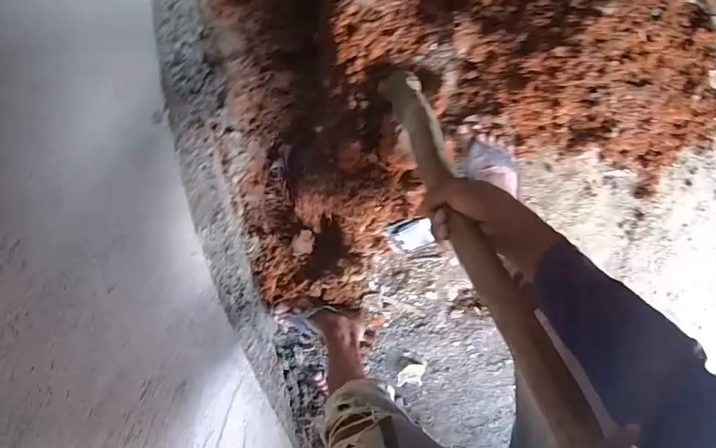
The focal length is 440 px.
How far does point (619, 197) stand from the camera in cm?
95.7

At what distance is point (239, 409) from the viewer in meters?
0.92

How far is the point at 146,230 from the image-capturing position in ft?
2.19

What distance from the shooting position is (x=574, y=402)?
0.26 metres

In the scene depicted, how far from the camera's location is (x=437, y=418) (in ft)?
4.45

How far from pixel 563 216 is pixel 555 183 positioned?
9.2 centimetres

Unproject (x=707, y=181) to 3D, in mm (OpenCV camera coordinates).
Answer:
(952, -122, 915)

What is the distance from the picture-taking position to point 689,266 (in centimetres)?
103.3

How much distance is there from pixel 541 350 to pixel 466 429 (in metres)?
1.27

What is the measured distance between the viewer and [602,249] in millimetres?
1013

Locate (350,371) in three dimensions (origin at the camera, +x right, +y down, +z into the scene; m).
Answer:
(-0.027, 0.322, 0.926)

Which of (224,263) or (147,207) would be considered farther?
(224,263)

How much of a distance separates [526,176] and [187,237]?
73.4 centimetres

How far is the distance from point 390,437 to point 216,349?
0.45m

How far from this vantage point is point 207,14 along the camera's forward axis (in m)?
0.88

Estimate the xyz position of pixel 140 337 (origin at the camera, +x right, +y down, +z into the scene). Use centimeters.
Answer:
(-35.4, 17.2, 61.6)

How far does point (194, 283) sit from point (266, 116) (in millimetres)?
486

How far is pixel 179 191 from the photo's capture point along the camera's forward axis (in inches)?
30.91

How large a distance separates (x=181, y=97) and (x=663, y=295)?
141.4 cm
